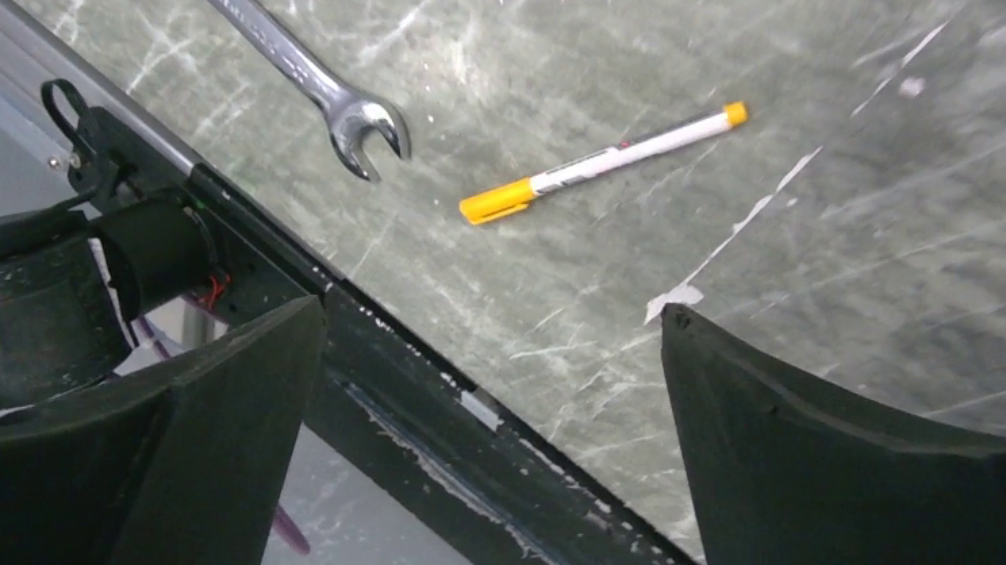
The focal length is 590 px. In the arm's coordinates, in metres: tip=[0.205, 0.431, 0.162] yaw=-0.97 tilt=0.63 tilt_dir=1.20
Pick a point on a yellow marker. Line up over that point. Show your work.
Yellow marker: pixel (490, 206)
Where the gripper would land: (618, 175)
Error right in the image ~ -0.062 m
Error up in the image ~ -0.020 m
Image right, in the arm's axes = (cos(yaw), sin(yaw)) = (cos(-0.97), sin(-0.97)) = (0.565, -0.825)
Image up, in the arm's axes = (-sin(yaw), cos(yaw)) = (0.825, 0.565)
Move = error right * image right + error up * image up = -0.062 * (0.565, -0.825) + (-0.020) * (0.825, 0.565) = (-0.052, 0.040) m
Target = tip + move = (0.205, 0.431) + (-0.052, 0.040) = (0.153, 0.471) m
Length of the move = sqrt((-0.052)**2 + 0.040**2) = 0.066 m
Already lined up (within 0.02 m)? 0.066 >= 0.02, so no
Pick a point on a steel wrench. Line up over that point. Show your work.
Steel wrench: pixel (358, 112)
Where the gripper would land: (618, 175)
Error right in the image ~ -0.135 m
Error up in the image ~ 0.022 m
Image right, in the arm's axes = (cos(yaw), sin(yaw)) = (cos(-0.97), sin(-0.97)) = (0.565, -0.825)
Image up, in the arm's axes = (-sin(yaw), cos(yaw)) = (0.825, 0.565)
Move = error right * image right + error up * image up = -0.135 * (0.565, -0.825) + 0.022 * (0.825, 0.565) = (-0.058, 0.124) m
Target = tip + move = (0.205, 0.431) + (-0.058, 0.124) = (0.147, 0.555) m
Length of the move = sqrt((-0.058)**2 + 0.124**2) = 0.137 m
Already lined up (within 0.02 m)? 0.137 >= 0.02, so no
